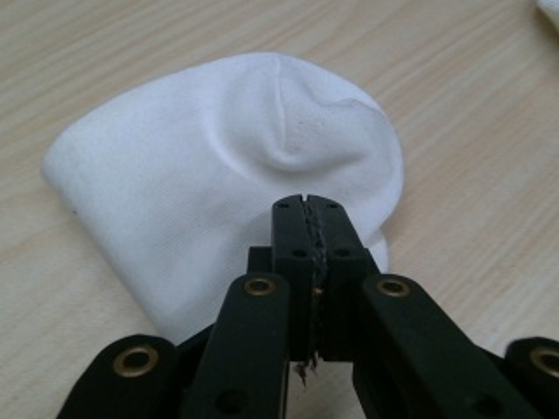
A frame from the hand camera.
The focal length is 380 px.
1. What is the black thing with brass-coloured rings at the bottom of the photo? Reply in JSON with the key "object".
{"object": "robot gripper"}
2. How much distance separates the camera from the point at x=49, y=395? Answer in centimeters.
roughly 9.7cm
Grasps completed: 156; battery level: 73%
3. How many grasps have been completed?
156 grasps have been completed.
4. Tell me the distance from the camera to the point at x=234, y=175. Answer in centimeters.
roughly 9.9cm
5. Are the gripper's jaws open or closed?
The gripper's jaws are closed, with their tips pressed together.
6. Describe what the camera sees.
A white fabric item, which looks like a soft cap or beanie, lies on a pale surface with a wood-grain pattern. A black gripper with brass-coloured rings at its joints reaches in from the bottom of the view. A small bit of something white is also visible at the top right corner.
7. Say how far the point at x=159, y=189 is from the point at x=234, y=175. Answer in centimeters.
roughly 1.9cm
